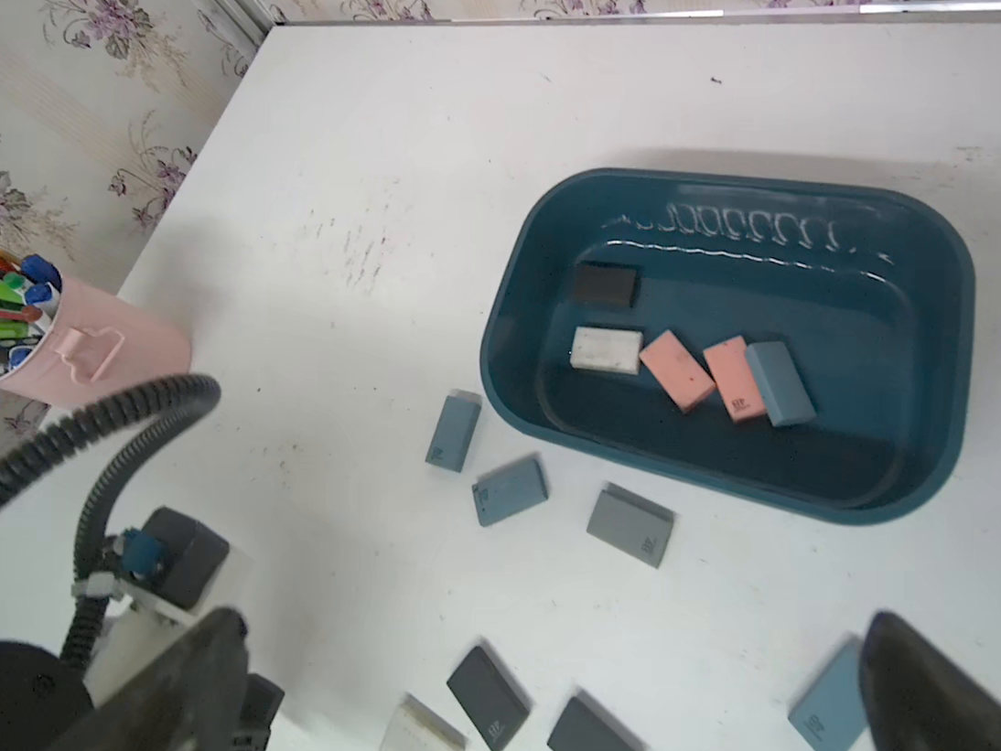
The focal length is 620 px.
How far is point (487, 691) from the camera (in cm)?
34.1
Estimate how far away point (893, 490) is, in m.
0.315
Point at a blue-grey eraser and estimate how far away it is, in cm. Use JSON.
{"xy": [769, 359], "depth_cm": 35.2}
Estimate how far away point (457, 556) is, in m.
0.387
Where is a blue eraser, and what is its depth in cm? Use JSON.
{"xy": [512, 488], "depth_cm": 38.4}
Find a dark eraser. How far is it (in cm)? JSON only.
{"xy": [482, 691], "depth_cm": 34.2}
